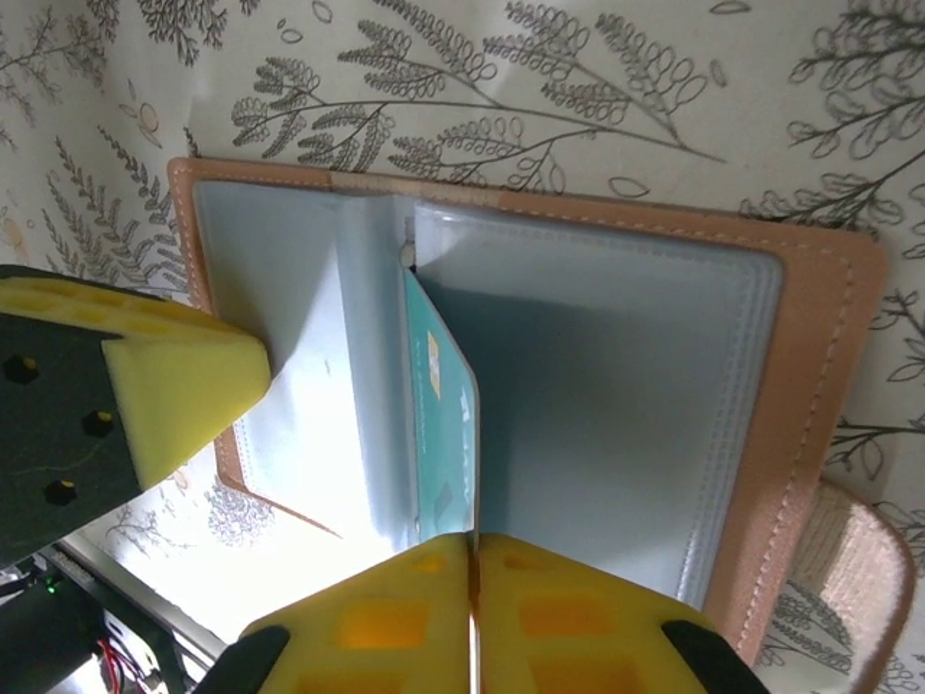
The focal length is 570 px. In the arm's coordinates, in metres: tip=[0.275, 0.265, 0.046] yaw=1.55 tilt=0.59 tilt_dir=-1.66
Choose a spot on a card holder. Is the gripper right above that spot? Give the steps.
Card holder: pixel (662, 354)
Going straight down, the gripper lands at: (548, 475)
Gap right in the image ≈ 0.019 m
Gap up in the image ≈ 0.030 m
Image right, in the arm's axes = (cos(yaw), sin(yaw)) = (cos(1.55), sin(1.55)) = (0.021, 1.000)
Image up, in the arm's axes = (-sin(yaw), cos(yaw)) = (-1.000, 0.021)
Move = gap right * image right + gap up * image up = 0.019 * (0.021, 1.000) + 0.030 * (-1.000, 0.021) = (-0.030, 0.020) m
New position = tip + move = (0.275, 0.265) + (-0.030, 0.020) = (0.245, 0.285) m
Distance to move = sqrt((-0.030)^2 + 0.020^2) = 0.036 m
Lined up (within 0.02 m)? 0.036 >= 0.02, so no
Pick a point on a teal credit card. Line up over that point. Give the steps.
Teal credit card: pixel (441, 375)
Going straight down, the gripper lands at: (548, 475)
Gap right in the image ≈ -0.016 m
Gap up in the image ≈ 0.025 m
Image right, in the arm's axes = (cos(yaw), sin(yaw)) = (cos(1.55), sin(1.55)) = (0.021, 1.000)
Image up, in the arm's axes = (-sin(yaw), cos(yaw)) = (-1.000, 0.021)
Move = gap right * image right + gap up * image up = -0.016 * (0.021, 1.000) + 0.025 * (-1.000, 0.021) = (-0.025, -0.015) m
New position = tip + move = (0.275, 0.265) + (-0.025, -0.015) = (0.250, 0.250) m
Distance to move = sqrt((-0.025)^2 + (-0.015)^2) = 0.029 m
Lined up to begin with (within 0.02 m)? 0.029 >= 0.02, so no
